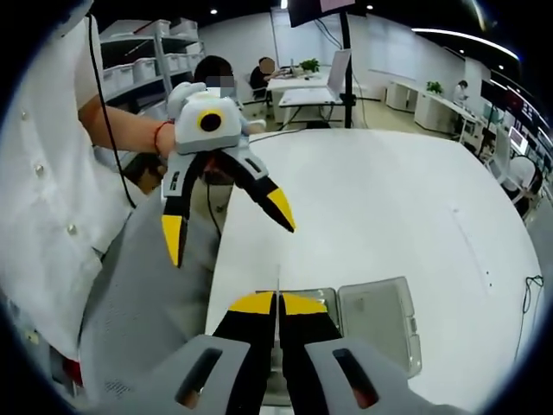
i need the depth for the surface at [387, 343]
roughly 0.163 m
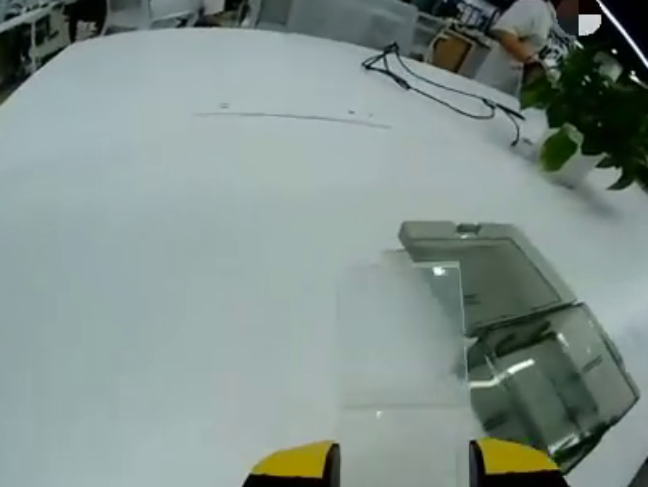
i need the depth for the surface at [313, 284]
roughly 0.257 m
